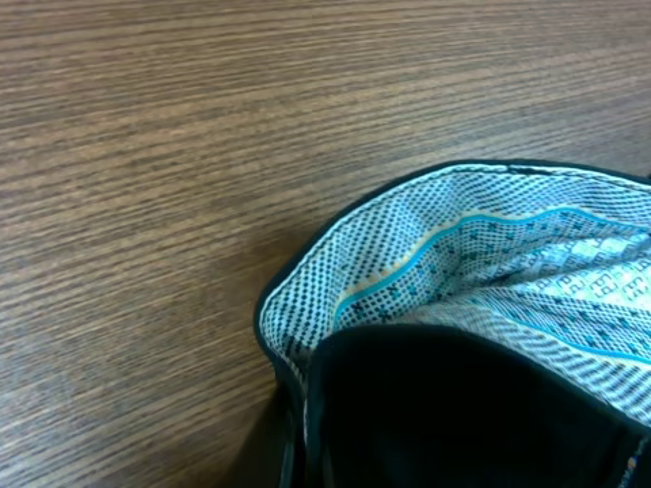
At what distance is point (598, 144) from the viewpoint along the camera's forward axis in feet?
0.604

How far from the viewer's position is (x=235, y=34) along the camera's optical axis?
0.442 ft

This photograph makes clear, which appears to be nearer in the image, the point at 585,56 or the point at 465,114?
the point at 465,114

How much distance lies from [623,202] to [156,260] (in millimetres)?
140

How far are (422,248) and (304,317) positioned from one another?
36 millimetres

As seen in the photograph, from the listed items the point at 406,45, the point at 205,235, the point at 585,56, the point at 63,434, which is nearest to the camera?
the point at 63,434

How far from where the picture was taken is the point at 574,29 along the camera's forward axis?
19.6cm

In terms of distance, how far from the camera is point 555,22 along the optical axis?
0.192m

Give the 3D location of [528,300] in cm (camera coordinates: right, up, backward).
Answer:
(5.8, -1.6, -12.7)

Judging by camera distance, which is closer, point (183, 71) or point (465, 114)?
point (183, 71)

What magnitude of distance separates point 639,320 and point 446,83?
100 millimetres

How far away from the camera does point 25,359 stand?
0.097m

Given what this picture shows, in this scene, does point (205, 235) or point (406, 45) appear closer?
point (205, 235)

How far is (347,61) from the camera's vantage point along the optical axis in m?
0.148

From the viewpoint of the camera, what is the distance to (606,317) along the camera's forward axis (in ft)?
0.429

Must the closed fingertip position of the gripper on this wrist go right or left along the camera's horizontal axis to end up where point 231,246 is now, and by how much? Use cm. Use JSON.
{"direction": "left", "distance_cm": 2.2}

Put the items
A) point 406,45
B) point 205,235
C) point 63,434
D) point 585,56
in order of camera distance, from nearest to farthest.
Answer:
point 63,434 < point 205,235 < point 406,45 < point 585,56

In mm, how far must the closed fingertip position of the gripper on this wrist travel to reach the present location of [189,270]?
47

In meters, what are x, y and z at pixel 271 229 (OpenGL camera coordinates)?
(-0.015, 0.004, -0.125)

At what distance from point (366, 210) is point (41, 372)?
8.5cm

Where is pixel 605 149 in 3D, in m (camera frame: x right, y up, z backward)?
(0.116, 0.039, -0.185)

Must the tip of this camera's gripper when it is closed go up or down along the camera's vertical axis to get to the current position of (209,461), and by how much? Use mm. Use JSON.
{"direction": "down", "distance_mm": 20}

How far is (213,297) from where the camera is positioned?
0.379 feet

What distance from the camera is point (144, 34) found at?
0.408 ft

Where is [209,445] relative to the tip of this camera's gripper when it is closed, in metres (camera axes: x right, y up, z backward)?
(-0.025, -0.016, -0.012)

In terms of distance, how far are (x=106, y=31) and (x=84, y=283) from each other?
7.1 cm
